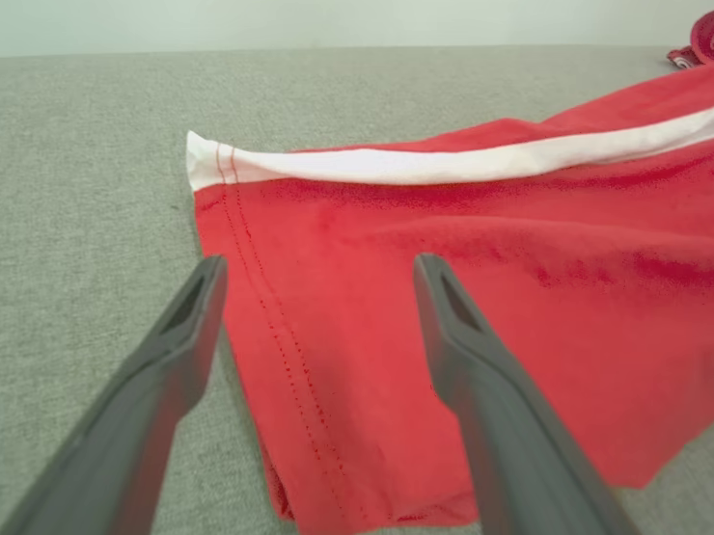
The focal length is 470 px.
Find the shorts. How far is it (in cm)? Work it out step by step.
Pixel: (516, 275)
Edge pixels: (548, 118), (634, 487)
Span in pixels = √((634 - 548)² + (487 - 118)²) = 379 px
Actual span ≈ 14.6 cm
Distance from the camera = focal length × actual span / span in pixels = 470 × 14.6 / 379 = 18.1 cm
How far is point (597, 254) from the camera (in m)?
0.175
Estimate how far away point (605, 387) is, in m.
0.149
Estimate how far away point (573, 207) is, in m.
0.201
